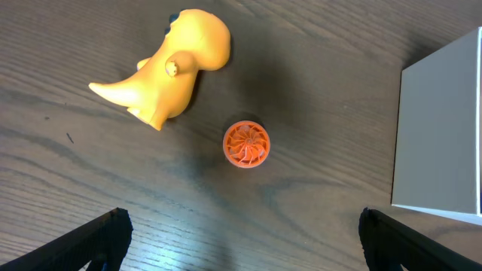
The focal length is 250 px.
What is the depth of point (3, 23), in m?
0.276
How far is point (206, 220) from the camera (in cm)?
26.8
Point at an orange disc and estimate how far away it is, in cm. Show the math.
Location: (246, 144)
Edge pixels: (242, 167), (250, 121)
Size in the image = sqrt((250 - 242)**2 + (167 - 121)**2) = 47 px
Actual size ~ 5.1 cm
Distance = focal length * actual size / size in the image = 250 * 5.1 / 47 = 27.1 cm
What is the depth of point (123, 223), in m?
0.091
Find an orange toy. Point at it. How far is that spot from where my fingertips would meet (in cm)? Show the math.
Where the fingertips would meet: at (240, 222), depth ~ 9.5 cm
Orange toy: at (154, 92), depth ~ 22.6 cm
Ahead = object depth - fingertip depth = 22.6 - 9.5 = 13.1 cm
Right of the fingertips ~ -8.1 cm
Down from the fingertips ~ -7.4 cm
Straight-line distance = sqrt(ahead**2 + right**2 + down**2) = sqrt(13.1**2 + (-8.1)**2 + (-7.4)**2) = 17.1 cm
